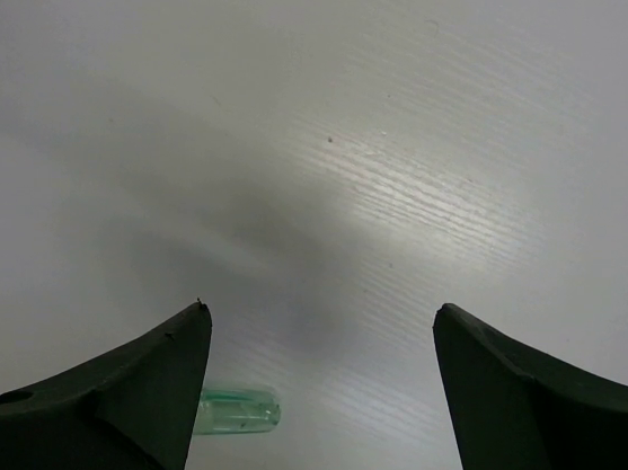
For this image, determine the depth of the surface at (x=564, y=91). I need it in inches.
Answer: 9.3
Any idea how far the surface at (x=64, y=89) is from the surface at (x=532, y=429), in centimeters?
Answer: 26.0
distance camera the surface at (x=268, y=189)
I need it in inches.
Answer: 9.5
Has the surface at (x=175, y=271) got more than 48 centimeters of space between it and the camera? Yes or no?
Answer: No
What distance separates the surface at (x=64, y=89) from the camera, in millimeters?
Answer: 238
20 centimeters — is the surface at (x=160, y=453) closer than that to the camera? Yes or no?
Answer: Yes
